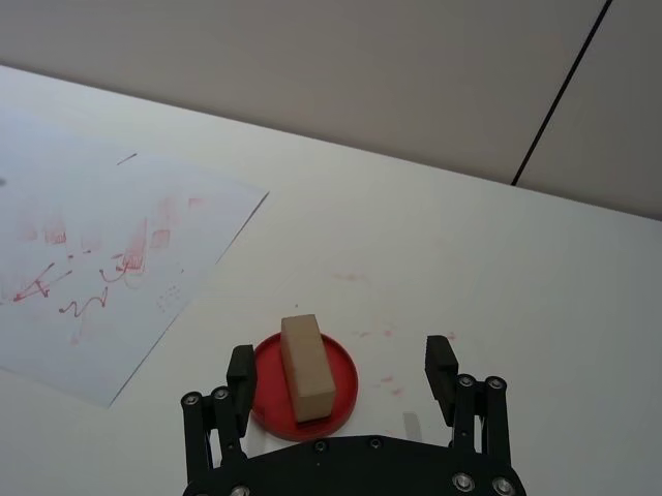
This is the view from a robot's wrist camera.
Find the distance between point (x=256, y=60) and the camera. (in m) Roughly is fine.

0.42 m

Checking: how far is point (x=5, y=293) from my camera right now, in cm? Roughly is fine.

26 cm

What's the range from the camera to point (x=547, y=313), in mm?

321 mm

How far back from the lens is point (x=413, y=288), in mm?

315 mm

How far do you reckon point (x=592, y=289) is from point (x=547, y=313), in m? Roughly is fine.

0.06 m

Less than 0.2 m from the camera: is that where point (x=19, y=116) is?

no

